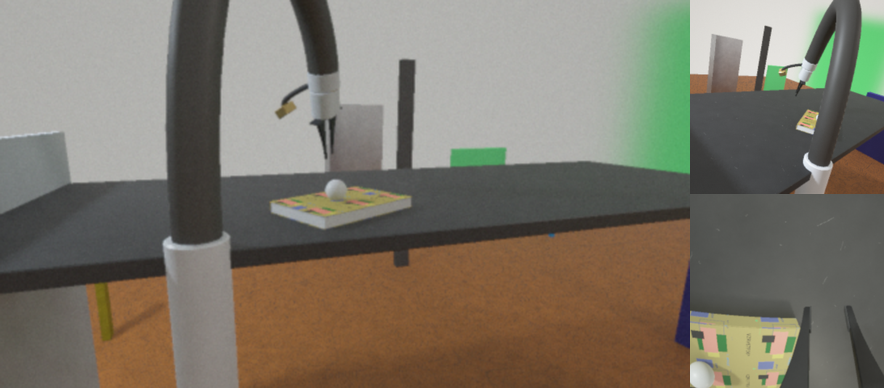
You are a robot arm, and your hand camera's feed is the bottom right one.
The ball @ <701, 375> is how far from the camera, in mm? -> About 203 mm.
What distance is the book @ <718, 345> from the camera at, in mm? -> About 224 mm.
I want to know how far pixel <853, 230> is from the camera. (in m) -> About 0.203 m.
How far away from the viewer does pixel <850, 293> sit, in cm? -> About 25.7 cm.
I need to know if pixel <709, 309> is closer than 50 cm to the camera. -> Yes.
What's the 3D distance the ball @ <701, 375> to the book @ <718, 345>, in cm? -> About 5.2 cm.
